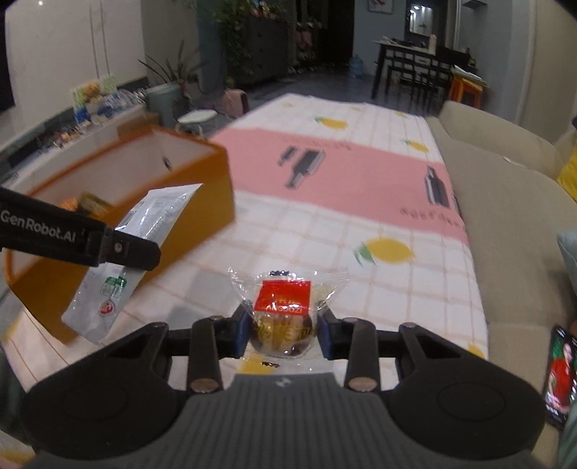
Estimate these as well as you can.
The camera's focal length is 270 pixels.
The white pouch sits, compared with the red label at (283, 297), to the left in the photo.
The side of the image the red label must move toward to reach the orange box at (157, 157) is the left.
The red label is the target; the vertical direction the orange box at (157, 157) needs to travel in the image is down.
the depth move for the white pouch to reach the orange box at (157, 157), relative to the camera, is farther
Distance to the camera of the red label, compared with the orange box at (157, 157): closer.
The orange box at (157, 157) is the target; the vertical direction the white pouch needs to travel in the image is up.
